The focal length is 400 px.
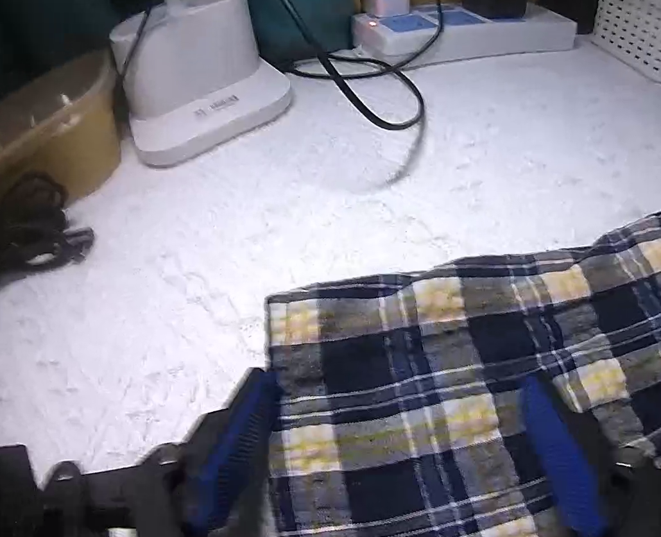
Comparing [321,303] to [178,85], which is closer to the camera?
[321,303]

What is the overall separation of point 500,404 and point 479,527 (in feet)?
0.12

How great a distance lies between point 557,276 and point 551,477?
0.243 feet

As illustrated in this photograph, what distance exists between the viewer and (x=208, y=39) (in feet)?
0.68

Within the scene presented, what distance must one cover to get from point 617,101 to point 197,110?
284mm

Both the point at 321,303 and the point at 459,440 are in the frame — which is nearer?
the point at 459,440

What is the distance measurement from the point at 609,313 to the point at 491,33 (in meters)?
0.24

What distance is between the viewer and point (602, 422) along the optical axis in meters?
0.09

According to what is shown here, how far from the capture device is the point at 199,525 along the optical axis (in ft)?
0.20

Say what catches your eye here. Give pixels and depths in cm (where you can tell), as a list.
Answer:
- white cloth (338, 207): 16.8 cm
- cable (421, 106)

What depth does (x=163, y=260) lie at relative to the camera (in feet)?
0.53

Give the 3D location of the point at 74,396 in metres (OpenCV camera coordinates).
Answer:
(-0.104, 0.049, 0.126)

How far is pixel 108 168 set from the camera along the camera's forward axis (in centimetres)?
20.9

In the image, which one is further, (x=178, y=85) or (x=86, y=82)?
(x=178, y=85)

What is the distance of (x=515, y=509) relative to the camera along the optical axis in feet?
0.27

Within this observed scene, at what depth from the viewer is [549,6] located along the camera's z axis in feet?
0.91

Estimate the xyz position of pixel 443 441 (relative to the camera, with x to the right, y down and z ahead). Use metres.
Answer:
(0.030, 0.048, 0.098)

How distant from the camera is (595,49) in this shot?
10.39 inches
